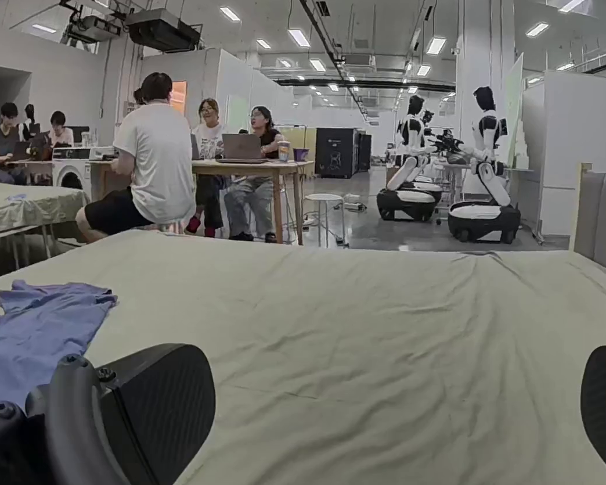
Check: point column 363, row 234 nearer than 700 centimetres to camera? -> yes
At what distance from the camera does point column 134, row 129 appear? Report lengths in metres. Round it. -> 1.65 metres
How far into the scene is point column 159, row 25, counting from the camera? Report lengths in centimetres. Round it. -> 541 centimetres
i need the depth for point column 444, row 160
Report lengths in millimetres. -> 3813 millimetres
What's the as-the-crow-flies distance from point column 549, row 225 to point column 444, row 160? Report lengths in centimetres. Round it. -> 164 centimetres
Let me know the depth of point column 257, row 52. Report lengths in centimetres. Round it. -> 775 centimetres
